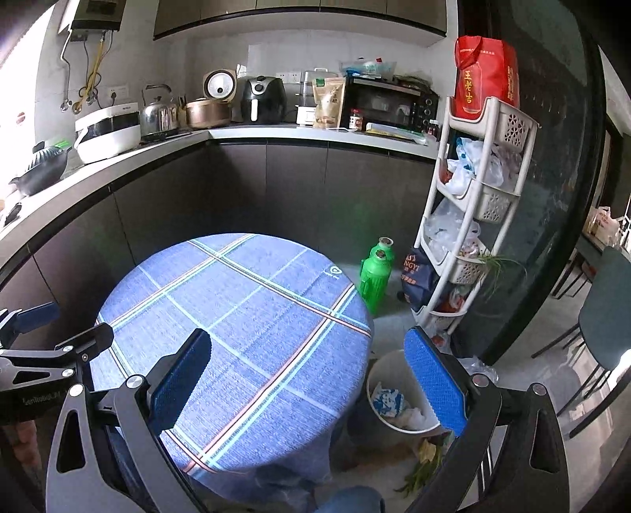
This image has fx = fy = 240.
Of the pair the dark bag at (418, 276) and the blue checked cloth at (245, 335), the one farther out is the dark bag.
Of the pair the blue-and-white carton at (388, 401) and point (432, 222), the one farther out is point (432, 222).
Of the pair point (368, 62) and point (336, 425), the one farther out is point (368, 62).
